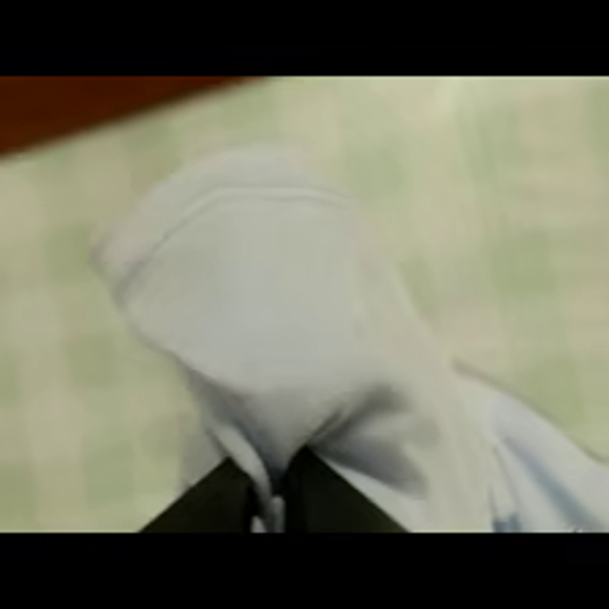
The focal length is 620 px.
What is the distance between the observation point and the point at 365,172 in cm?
47.1

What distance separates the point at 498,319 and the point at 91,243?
1.016 ft

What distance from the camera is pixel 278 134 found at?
0.48 metres

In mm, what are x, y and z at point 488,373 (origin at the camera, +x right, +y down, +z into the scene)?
(157, 25, 437)

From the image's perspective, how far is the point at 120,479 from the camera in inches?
18.57

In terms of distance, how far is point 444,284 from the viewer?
45.1cm

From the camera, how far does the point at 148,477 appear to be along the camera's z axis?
468mm

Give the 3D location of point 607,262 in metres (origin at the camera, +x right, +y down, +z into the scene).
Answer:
(0.240, -0.053, 0.437)

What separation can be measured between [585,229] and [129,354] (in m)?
0.34

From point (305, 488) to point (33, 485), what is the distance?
0.39m

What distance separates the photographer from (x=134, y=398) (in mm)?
475

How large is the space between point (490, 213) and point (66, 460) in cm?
36.9

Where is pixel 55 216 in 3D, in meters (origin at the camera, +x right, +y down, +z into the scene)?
(-0.163, -0.095, 0.486)

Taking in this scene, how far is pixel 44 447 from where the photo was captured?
0.48m

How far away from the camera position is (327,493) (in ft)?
0.50

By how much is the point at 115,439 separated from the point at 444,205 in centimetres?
30.3

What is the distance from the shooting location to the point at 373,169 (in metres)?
0.47

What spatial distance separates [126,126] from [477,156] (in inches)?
10.68
